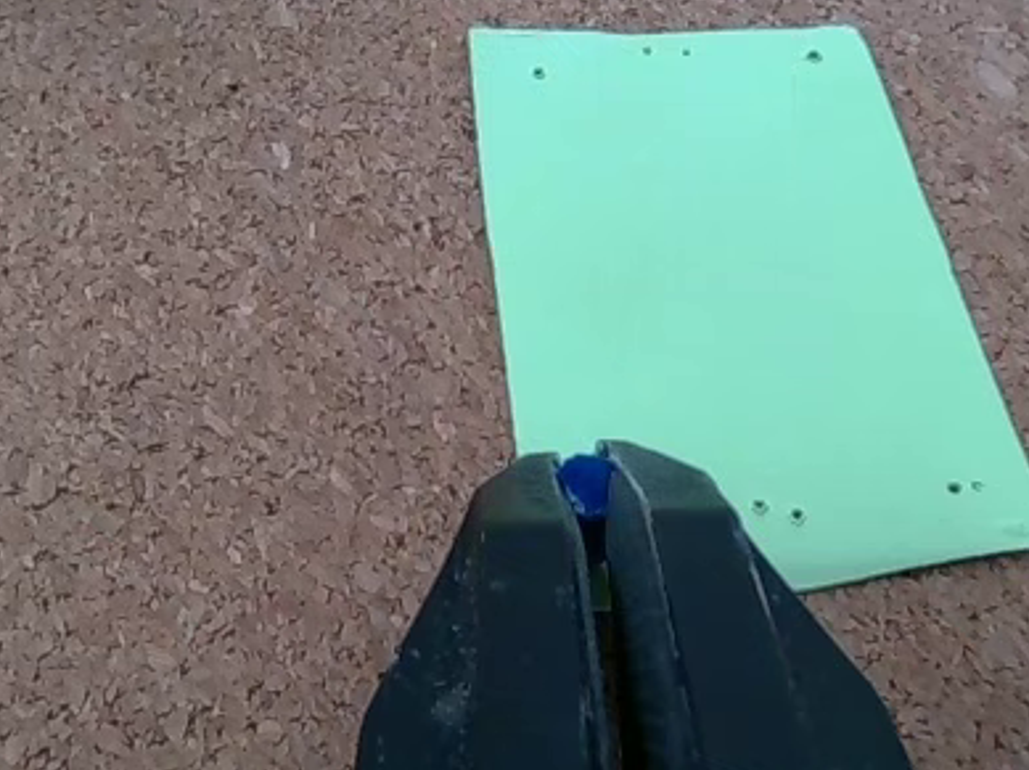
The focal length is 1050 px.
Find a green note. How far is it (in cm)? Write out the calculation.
Location: (726, 281)
Edges: (504, 327), (947, 269)
Apparent span = √((947 - 504)² + (327 - 269)²) = 447 px
Physical span ≈ 5.2 cm
Distance from the camera = focal length × physical span / apparent span = 1050 × 5.2 / 447 = 12.2 cm
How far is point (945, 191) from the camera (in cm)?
12.7
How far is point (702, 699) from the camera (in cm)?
6.4
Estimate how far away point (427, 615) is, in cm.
7.4
